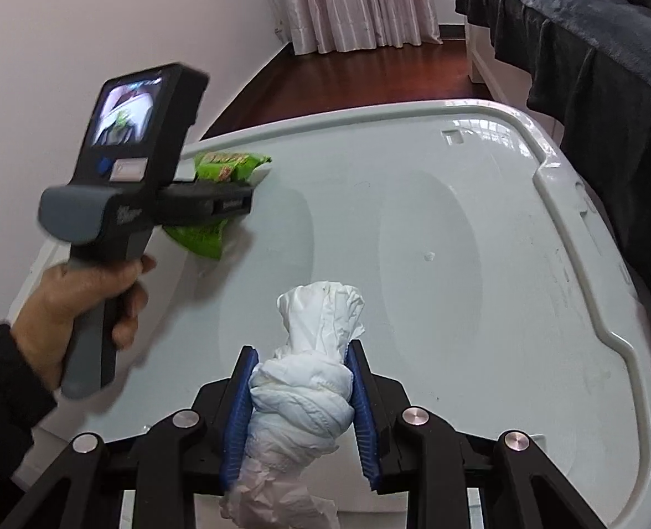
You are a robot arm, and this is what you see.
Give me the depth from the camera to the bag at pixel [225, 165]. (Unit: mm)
That's 279 mm.
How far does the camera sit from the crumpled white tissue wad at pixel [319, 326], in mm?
98 mm.
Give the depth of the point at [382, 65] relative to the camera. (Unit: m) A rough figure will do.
It's roughly 1.45 m from the lens.
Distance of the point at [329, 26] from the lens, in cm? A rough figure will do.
It's 154 cm away.
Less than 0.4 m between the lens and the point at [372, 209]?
Yep.
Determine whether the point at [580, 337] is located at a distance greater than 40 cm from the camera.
Nope.
